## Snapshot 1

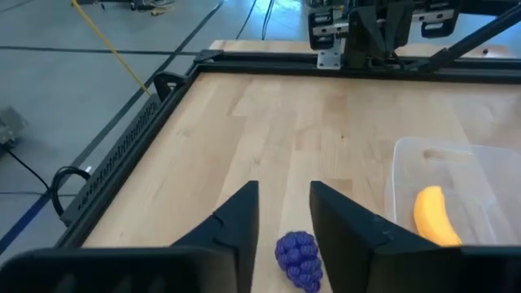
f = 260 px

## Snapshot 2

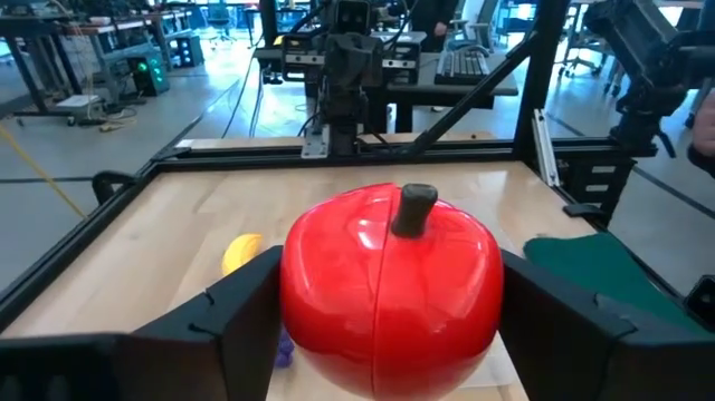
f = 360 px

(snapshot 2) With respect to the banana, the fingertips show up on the right side of the frame.
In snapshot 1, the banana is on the right.
